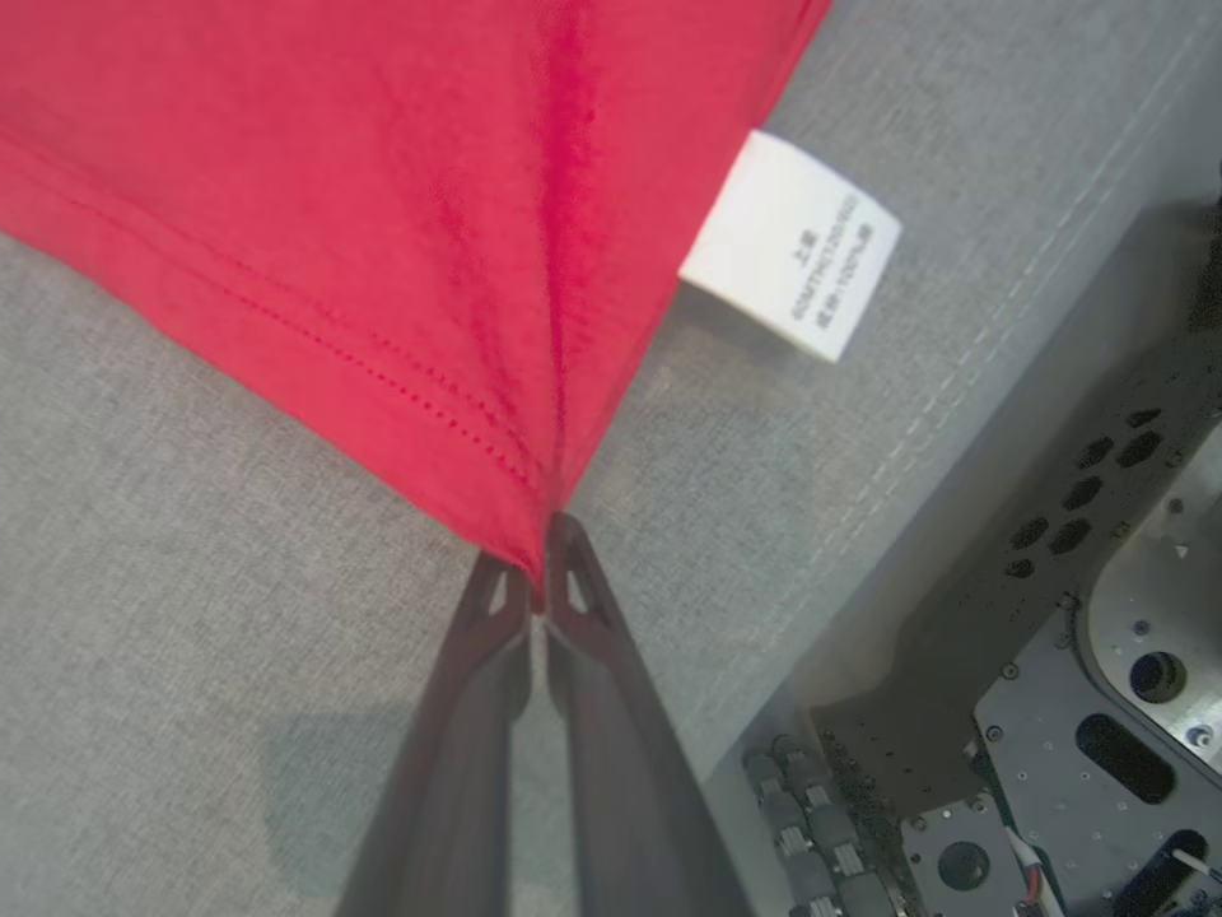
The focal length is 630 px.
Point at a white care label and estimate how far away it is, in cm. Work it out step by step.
Location: (791, 241)
Opposite edges: (715, 204), (875, 289)
Span in pixels = sqrt((875 - 715)^2 + (289 - 204)^2) = 181 px
Real span ≈ 2.9 cm
Distance = focal length * real span / span in pixels = 630 * 2.9 / 181 = 10.1 cm
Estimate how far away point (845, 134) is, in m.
0.122
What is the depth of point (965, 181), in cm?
12.2
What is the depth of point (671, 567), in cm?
12.7
